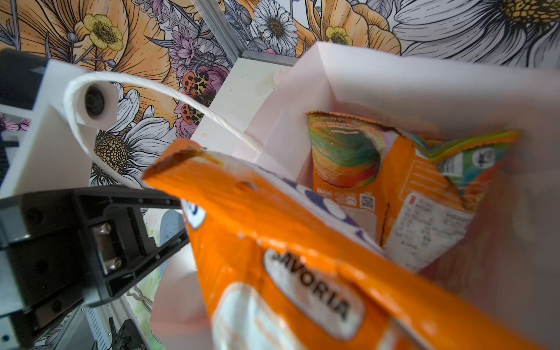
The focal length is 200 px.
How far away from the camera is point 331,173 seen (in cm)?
15.4

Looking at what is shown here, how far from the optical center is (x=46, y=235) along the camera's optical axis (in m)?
0.098

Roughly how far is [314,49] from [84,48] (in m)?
0.523

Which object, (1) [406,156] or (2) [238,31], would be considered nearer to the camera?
(1) [406,156]

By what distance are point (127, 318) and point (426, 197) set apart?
0.657 metres

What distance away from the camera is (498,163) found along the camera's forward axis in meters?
0.104

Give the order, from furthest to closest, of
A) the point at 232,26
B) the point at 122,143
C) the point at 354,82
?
1. the point at 232,26
2. the point at 122,143
3. the point at 354,82

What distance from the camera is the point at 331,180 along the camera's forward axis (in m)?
0.156

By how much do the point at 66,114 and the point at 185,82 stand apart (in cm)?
52.7

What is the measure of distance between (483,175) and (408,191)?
0.035m

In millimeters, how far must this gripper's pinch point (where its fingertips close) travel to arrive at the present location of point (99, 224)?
109

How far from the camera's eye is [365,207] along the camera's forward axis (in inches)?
5.70

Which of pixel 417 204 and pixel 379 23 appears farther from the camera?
pixel 379 23

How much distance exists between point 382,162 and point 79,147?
0.683ft

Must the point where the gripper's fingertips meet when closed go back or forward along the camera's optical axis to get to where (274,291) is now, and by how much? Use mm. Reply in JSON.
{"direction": "back", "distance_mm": 37}

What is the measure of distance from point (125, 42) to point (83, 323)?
2.284ft

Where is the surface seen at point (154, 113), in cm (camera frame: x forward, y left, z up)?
(54.0, 33.1, 18.5)

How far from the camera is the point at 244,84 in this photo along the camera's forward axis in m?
0.556

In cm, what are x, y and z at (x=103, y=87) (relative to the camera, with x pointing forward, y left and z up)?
(14.0, 12.2, 6.5)

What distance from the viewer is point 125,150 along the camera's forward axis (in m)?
0.523

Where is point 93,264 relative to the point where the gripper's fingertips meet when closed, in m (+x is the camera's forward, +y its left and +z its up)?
(0.018, 0.103, 0.008)

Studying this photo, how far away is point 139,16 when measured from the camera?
1.446 ft

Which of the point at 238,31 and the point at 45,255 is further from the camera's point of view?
the point at 238,31

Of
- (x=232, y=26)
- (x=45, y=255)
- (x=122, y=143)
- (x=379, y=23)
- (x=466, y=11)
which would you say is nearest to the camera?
(x=45, y=255)

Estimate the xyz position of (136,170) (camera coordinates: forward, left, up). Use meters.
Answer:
(0.563, 0.395, 0.040)

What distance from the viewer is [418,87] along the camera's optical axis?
0.369 ft

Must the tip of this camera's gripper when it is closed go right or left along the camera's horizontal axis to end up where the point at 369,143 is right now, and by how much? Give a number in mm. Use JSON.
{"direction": "right", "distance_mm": 67}
